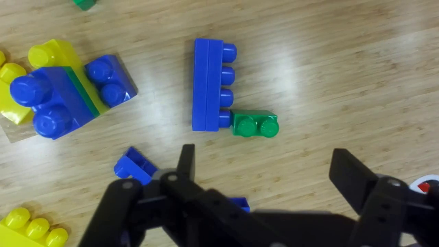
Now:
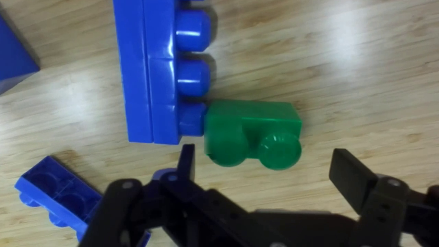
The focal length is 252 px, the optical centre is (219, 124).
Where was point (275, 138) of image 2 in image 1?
[267, 122]
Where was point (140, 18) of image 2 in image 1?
[207, 70]
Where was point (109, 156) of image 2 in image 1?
[169, 145]
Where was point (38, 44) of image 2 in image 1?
[140, 81]
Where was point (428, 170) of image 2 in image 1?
[334, 143]
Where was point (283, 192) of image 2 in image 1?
[266, 161]
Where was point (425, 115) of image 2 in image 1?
[328, 114]
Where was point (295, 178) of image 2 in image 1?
[272, 152]
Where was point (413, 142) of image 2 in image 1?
[325, 128]
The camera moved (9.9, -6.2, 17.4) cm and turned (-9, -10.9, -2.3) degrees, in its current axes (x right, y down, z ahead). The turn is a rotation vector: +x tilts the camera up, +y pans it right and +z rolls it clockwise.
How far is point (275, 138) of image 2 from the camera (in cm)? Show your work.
In image 1: (267, 122)
Lens distortion: small
With the camera's turn undone = (267, 122) rotated by (9, 10.9, 2.3) degrees = (321, 84)
Disparity in y = 84 - 138 = -54 px
Pixels from centre = 84 - 124 = -40 px
Depth = (focal length * move down - pixels from centre * move ahead) / disparity = (252 * (-6.2) - (-40) * 17.4) / (-54) = (-1562.4 - (-696)) / (-54) = -866.4 / (-54) = 16.0 cm
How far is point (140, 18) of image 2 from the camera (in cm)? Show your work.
In image 1: (207, 70)
Lens distortion: small
With the camera's turn undone = (207, 70) rotated by (9, 10.9, 2.3) degrees = (259, 26)
Disparity in x = 259 - 140 = 119 px
Pixels from centre = 259 - 219 = 40 px
Depth = (focal length * move right - pixels from centre * move ahead) / disparity = (252 * 9.9 - 40 * 17.4) / 119 = (2494.8 - 696) / 119 = 1798.8 / 119 = 15.1 cm
